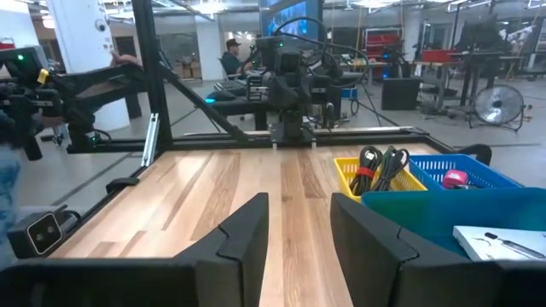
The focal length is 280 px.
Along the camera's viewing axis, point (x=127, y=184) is 0.57 meters out.
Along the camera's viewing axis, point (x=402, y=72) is 3.92 meters out.
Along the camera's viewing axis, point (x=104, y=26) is 2.93 meters out.
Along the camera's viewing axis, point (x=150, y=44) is 0.68 meters out.
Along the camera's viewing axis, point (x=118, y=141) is 0.79 meters out.
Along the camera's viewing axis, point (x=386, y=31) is 3.79 meters out.
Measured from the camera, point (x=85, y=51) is 2.89 meters away.
